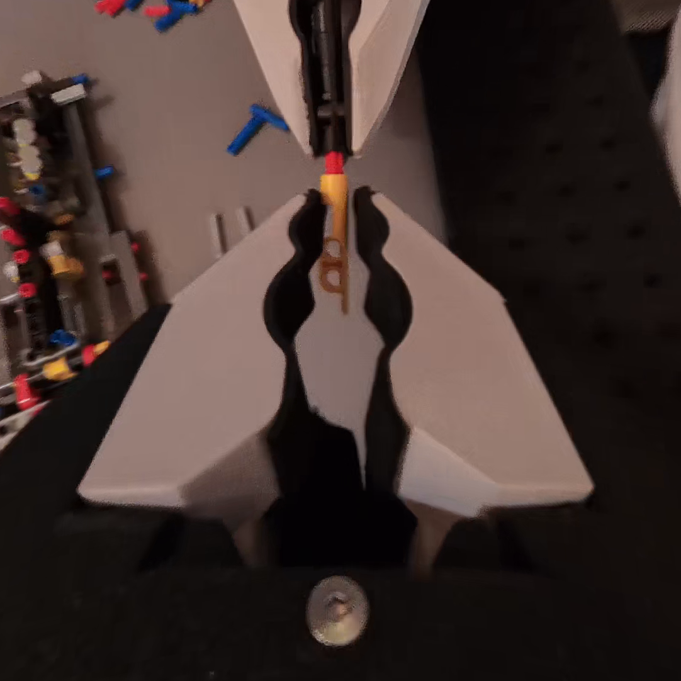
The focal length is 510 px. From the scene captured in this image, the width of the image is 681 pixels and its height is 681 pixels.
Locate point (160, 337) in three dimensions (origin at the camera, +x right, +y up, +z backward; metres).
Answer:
(-0.031, 0.002, -0.090)

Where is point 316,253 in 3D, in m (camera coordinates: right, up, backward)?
(-0.006, 0.023, -0.125)

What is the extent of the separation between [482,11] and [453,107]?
5.7 cm

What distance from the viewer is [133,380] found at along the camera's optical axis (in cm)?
8.2

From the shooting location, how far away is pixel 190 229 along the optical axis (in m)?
0.24

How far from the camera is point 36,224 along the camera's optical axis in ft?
0.73

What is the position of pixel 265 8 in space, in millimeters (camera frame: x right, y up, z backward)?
(-20, 91, -125)

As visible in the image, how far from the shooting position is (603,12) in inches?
8.63

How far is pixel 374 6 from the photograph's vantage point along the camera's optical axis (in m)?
0.12

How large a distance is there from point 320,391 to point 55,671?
173mm

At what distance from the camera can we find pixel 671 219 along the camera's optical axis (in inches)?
7.93

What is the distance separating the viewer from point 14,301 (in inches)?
9.34

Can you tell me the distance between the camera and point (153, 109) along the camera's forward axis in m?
0.26

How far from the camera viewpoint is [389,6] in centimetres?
11.9
